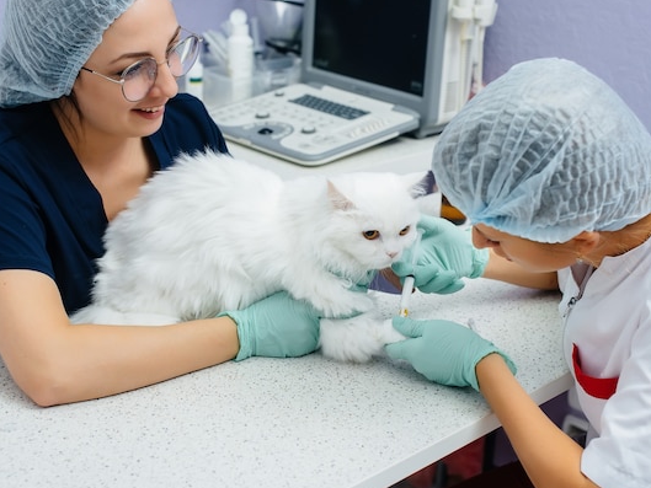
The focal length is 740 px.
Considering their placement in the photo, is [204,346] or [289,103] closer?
[204,346]

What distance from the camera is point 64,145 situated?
4.03 ft

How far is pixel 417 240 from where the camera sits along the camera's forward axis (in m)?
1.26

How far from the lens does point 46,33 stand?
110cm

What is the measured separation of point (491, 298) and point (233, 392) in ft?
1.73

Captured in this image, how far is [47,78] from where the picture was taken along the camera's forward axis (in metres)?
1.16

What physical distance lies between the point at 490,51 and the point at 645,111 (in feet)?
1.63

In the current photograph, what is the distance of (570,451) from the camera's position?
952 mm

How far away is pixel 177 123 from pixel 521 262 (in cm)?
75

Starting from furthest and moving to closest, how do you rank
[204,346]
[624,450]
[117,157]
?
1. [117,157]
2. [204,346]
3. [624,450]

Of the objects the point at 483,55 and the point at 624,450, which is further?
the point at 483,55

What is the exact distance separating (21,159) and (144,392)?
0.42 m

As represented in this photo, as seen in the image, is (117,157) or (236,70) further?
(236,70)

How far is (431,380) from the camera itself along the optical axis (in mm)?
1116

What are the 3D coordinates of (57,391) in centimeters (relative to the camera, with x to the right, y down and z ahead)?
(-37, 20, 103)

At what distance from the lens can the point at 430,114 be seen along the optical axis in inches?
80.0

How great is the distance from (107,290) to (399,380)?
491 mm

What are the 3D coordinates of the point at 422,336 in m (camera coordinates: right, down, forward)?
(0.15, 0.14, 1.12)

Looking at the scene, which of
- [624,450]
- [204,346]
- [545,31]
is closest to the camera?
[624,450]

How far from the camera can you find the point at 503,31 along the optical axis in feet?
6.96

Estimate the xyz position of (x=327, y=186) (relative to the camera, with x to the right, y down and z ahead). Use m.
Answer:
(0.00, -0.09, 1.12)

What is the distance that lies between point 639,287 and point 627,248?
6cm

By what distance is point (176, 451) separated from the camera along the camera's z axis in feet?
3.16
